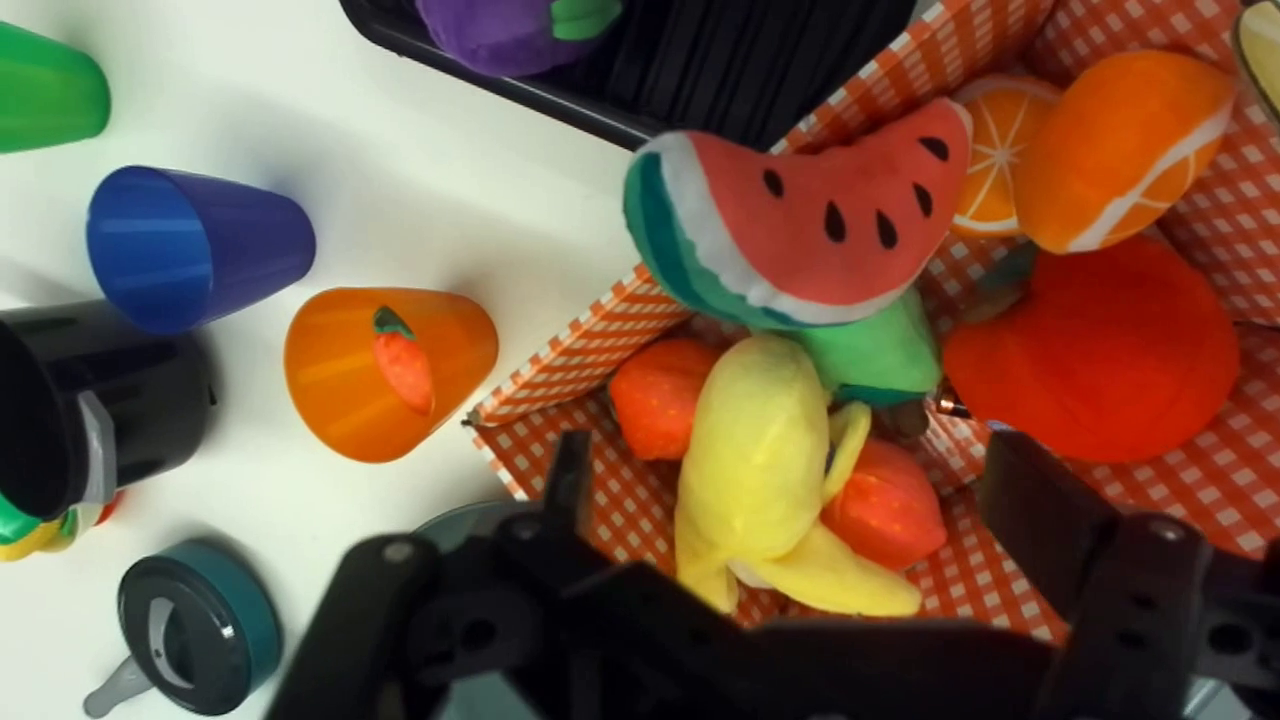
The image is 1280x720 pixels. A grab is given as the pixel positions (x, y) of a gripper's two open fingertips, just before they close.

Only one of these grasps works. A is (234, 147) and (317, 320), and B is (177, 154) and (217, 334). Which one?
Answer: B

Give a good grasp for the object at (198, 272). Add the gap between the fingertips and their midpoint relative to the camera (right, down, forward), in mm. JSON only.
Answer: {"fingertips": [[180, 153], [220, 334]], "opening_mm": 90, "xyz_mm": [-222, -58, 369]}

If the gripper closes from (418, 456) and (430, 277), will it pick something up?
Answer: Yes

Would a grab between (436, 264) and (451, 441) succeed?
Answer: Yes

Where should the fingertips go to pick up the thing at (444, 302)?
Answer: [[395, 267], [463, 433]]

